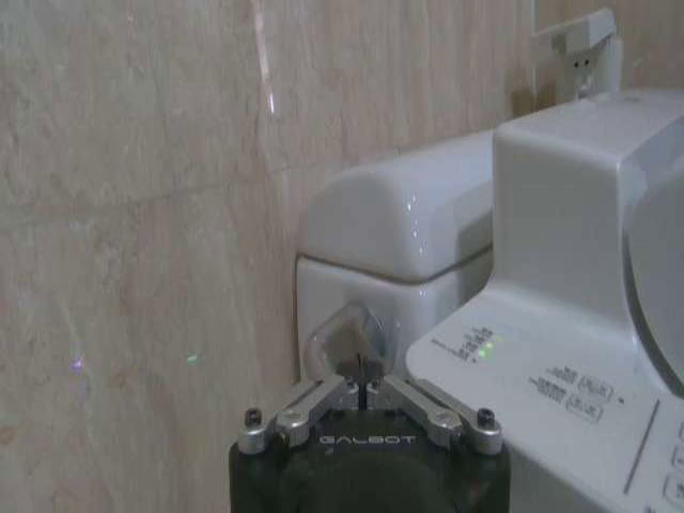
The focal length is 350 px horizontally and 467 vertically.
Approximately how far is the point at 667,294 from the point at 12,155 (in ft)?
1.291

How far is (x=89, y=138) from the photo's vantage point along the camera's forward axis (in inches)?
10.31

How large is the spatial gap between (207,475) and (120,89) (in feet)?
0.915

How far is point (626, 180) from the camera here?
177 mm

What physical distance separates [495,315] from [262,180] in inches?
9.61

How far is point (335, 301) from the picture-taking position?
32.3 cm

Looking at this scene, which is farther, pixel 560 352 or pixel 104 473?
pixel 104 473

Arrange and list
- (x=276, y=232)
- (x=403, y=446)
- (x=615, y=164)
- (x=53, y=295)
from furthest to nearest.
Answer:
(x=276, y=232) → (x=53, y=295) → (x=615, y=164) → (x=403, y=446)

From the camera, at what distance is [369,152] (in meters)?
0.456

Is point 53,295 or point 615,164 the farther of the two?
point 53,295

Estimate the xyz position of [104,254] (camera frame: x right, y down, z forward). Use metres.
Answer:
(-0.195, -0.005, 0.277)

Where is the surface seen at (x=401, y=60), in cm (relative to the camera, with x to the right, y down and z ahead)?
(7.7, -21.0, 47.9)

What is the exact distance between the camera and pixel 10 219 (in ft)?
0.787

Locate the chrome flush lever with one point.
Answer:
(344, 337)

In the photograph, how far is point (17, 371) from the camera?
0.250 metres

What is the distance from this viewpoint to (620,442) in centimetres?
13.6

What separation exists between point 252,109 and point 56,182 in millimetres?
165

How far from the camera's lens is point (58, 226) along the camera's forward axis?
257 millimetres
